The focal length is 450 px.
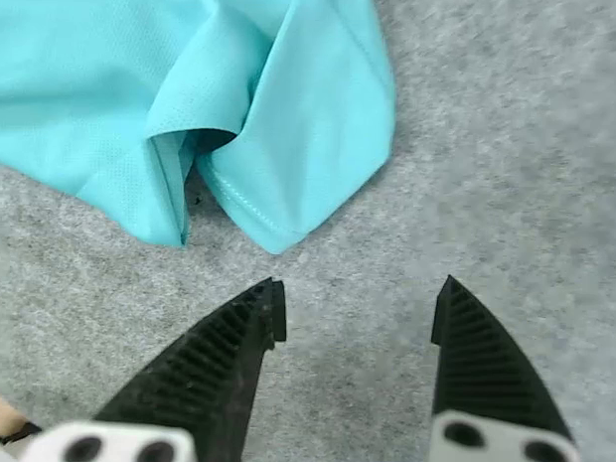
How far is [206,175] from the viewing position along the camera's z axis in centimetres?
19.0

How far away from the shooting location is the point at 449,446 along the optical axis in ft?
0.241

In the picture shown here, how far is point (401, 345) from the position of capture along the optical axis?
0.240 m

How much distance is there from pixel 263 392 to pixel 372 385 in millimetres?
60

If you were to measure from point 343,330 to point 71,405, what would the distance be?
158 millimetres

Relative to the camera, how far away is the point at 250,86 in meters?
0.175

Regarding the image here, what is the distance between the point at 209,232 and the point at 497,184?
0.441 ft

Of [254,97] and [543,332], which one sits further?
[543,332]

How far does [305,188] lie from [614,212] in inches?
5.70

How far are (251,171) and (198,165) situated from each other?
24mm

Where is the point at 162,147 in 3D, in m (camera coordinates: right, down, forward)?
(-0.053, -0.031, 0.165)

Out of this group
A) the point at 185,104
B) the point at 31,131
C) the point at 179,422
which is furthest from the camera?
the point at 31,131

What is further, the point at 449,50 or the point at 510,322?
the point at 510,322

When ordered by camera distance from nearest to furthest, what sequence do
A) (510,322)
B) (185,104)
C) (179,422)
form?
(179,422) < (185,104) < (510,322)

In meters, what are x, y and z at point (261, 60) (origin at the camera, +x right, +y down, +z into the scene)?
(-0.018, -0.068, 0.178)

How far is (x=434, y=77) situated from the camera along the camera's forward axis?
0.186 metres

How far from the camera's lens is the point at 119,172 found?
0.178 meters

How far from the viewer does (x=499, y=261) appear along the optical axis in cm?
22.1

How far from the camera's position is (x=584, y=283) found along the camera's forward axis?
0.227 meters

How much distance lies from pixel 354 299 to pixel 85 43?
0.532 feet

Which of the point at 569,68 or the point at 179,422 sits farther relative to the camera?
the point at 569,68

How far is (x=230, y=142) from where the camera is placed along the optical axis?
0.175 metres

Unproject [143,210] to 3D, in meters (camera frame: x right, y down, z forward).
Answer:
(-0.065, -0.008, 0.179)
